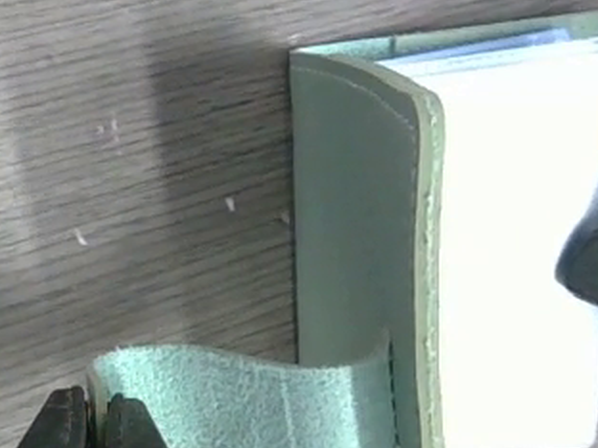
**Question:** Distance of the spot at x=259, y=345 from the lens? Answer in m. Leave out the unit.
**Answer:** 0.198

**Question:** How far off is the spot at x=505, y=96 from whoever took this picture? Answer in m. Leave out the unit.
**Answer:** 0.183

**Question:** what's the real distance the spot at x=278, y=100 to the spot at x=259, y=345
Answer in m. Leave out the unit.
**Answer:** 0.057

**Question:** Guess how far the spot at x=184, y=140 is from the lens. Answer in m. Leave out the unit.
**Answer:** 0.174

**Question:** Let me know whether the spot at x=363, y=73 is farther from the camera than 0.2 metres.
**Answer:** No.

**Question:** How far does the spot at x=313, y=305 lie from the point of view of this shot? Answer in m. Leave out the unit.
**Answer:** 0.189

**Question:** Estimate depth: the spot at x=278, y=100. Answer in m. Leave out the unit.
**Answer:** 0.184

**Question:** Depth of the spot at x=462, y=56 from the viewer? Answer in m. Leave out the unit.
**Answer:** 0.187

